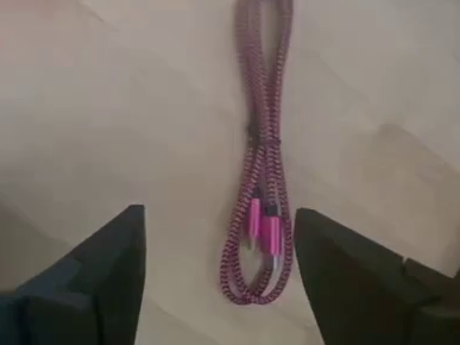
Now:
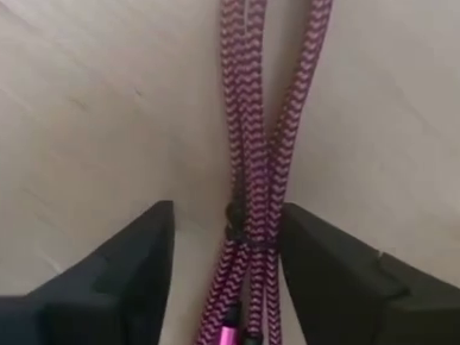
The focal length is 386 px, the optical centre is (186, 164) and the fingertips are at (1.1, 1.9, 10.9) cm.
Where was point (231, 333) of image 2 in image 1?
[258, 203]
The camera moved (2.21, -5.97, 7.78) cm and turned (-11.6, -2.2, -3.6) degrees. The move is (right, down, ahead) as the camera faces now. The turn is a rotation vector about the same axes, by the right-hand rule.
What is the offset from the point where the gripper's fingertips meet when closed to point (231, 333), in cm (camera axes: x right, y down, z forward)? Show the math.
In image 1: (258, 203)
Lens distortion: small
Without the rotation = (258, 203) rotated by (11.6, 2.2, 3.6) degrees = (273, 130)
Disparity in y = 130 - 333 = -203 px
Pixels from centre = 130 - 164 = -34 px
Depth = (focal length × move down - pixels from centre × move ahead) / disparity = (386 × (-5.97) - (-34) × 7.78) / (-203) = (-2304.42 - (-264.52)) / (-203) = -2039.9 / (-203) = 10.0 cm
Right of the camera = (x - centre x) × depth / focal length = (231 - 186) × 10.0 / 386 = 1.2 cm
Down from the camera = (y - centre y) × depth / focal length = (333 - 164) × 10.0 / 386 = 4.4 cm
Offset = (right, down, depth) - fingertips = (1.2, 4.4, 10.0) - (1.1, 1.9, 10.9) = (0.1, 2.5, -0.9) cm
Would the fingertips close on that exact spot? no
